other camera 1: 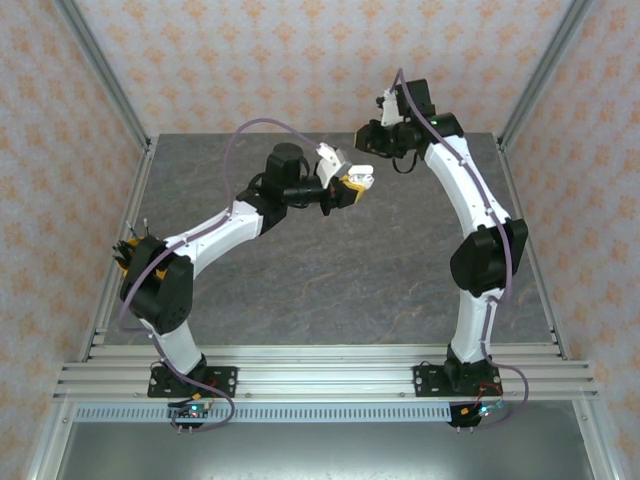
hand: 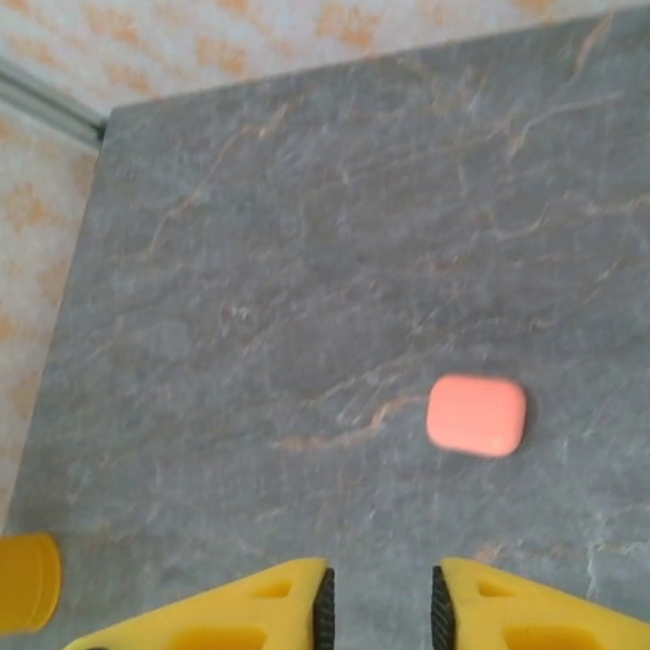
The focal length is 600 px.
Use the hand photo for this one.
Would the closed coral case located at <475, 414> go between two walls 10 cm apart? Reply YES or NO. YES.
